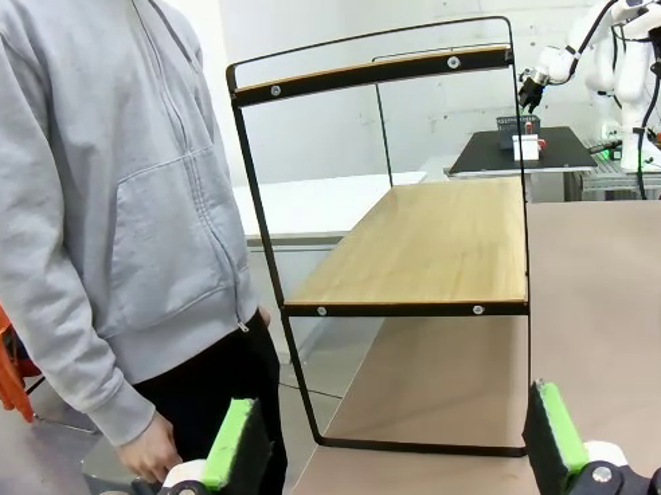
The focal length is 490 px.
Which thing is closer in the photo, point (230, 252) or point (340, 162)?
point (230, 252)

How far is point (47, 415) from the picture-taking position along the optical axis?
1.98 metres

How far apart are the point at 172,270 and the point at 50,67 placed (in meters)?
0.30

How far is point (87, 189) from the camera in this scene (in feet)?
1.79

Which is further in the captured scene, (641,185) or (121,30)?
(641,185)

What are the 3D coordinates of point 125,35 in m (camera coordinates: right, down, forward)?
(-0.278, -0.285, 0.574)

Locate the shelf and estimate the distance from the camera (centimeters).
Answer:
(423,243), 47.6 centimeters

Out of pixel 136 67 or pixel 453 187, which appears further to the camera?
pixel 453 187

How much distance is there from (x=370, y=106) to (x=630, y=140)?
2132 mm

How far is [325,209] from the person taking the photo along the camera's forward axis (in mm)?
1340

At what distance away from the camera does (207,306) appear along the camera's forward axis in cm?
67.2

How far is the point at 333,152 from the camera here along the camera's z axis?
2858 mm

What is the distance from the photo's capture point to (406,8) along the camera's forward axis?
3031 mm

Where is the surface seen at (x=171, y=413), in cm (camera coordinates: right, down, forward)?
(-23.8, 24.5, 66.8)

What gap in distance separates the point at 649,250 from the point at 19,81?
3.178 feet

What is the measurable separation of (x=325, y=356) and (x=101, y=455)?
1.20 meters

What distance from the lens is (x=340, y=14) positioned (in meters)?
3.03

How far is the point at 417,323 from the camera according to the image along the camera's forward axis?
64.8cm
